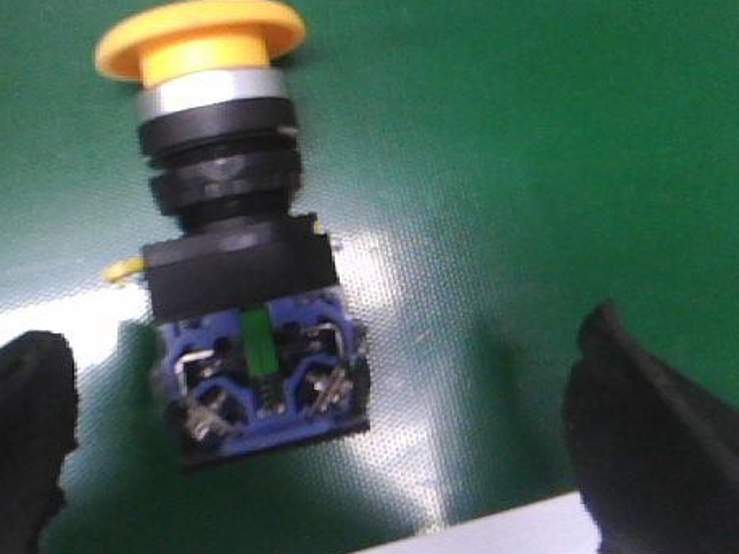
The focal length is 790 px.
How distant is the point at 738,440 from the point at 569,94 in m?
0.11

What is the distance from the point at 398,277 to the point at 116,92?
72 mm

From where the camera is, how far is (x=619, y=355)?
99 millimetres

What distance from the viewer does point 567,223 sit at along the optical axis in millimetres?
175

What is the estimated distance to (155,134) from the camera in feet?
0.45

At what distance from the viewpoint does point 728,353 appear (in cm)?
17.7

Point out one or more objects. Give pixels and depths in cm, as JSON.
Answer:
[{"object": "button", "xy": [203, 34], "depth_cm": 13.8}]

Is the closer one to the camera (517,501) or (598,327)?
(598,327)

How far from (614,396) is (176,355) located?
7.2 centimetres

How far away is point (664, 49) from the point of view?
180mm

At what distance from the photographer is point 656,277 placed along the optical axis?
17.6 centimetres

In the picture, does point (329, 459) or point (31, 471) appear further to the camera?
point (329, 459)

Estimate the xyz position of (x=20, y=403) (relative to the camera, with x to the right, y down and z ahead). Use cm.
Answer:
(-4.2, 1.5, 9.5)

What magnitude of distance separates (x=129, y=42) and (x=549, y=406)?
0.11 m

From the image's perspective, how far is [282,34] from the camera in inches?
5.89

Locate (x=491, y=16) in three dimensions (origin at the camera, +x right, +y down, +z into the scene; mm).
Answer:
(28, -59, 176)

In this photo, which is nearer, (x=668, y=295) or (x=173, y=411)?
(x=173, y=411)

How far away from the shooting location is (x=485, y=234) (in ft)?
0.56
